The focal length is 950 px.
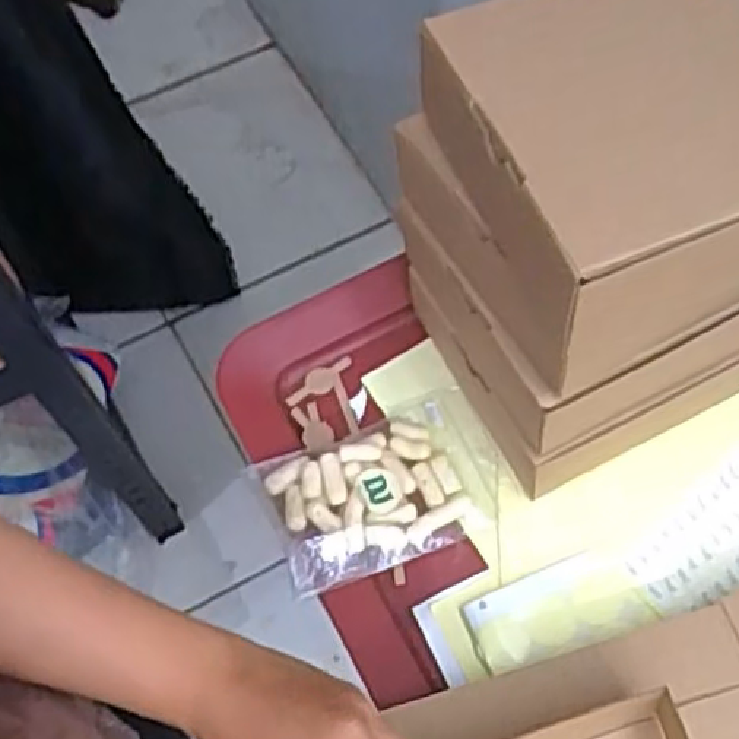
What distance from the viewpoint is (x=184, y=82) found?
1.787 metres

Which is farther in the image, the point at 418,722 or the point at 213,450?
the point at 213,450

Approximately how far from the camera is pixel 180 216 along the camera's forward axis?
53.02 inches

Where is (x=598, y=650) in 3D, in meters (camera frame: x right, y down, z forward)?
(0.125, 0.154, 0.501)

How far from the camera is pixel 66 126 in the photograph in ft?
4.047

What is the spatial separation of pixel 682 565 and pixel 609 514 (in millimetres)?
53

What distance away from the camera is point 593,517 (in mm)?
562

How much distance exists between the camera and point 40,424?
126.8cm

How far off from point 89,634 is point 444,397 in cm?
29.9

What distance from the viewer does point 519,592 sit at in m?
0.543

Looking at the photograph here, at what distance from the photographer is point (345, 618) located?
1.823 feet

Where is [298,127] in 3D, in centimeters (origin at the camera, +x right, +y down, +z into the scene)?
(-11.5, -40.3, 170.0)

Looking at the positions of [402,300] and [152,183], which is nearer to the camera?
[402,300]

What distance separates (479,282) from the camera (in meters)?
0.500

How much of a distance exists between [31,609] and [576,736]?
27.7 centimetres

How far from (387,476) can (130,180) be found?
2.749ft

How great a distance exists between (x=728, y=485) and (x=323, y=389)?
266mm

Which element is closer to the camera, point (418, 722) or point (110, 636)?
point (110, 636)

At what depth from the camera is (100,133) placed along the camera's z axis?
1.246m

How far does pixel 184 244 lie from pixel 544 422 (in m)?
0.973

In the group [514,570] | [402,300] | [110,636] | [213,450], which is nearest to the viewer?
[110,636]

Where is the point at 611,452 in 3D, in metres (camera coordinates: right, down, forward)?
(0.146, 0.050, 0.561)

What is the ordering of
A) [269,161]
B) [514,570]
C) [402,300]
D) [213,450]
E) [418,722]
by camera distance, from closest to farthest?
1. [418,722]
2. [514,570]
3. [402,300]
4. [213,450]
5. [269,161]
